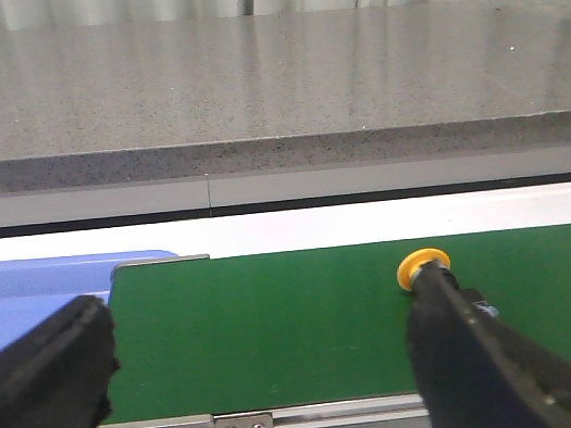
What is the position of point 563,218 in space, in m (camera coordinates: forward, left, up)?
(0.589, -0.297, -0.005)

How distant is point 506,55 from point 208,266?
576 millimetres

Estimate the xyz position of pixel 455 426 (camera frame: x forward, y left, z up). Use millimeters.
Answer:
(101, -31, -39)

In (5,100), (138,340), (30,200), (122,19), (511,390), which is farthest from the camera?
(122,19)

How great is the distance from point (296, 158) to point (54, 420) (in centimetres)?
51.3

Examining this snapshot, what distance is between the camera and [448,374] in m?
0.104

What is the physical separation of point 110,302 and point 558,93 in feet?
1.784

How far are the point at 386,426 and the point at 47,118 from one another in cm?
51.9

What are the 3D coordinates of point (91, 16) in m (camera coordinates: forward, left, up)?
(1.030, 0.380, 0.388)

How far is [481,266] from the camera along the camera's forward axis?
16.71 inches

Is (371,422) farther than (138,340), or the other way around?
(138,340)

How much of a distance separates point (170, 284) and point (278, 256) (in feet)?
0.299

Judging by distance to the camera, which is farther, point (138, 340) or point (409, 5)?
point (409, 5)

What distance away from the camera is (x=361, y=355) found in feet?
1.149

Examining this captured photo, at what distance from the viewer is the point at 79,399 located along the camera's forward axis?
0.099 m

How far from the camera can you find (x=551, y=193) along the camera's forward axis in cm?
63.2

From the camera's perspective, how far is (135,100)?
0.686 metres

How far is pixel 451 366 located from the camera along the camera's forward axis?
10.3 cm

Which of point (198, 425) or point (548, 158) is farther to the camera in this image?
point (548, 158)

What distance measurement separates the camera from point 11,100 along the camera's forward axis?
0.694 metres

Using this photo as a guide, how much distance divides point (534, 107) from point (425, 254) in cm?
29.3

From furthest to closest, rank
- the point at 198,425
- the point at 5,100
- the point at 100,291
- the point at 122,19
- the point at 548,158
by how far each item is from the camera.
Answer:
the point at 122,19 → the point at 5,100 → the point at 548,158 → the point at 100,291 → the point at 198,425

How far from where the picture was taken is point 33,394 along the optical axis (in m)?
0.084
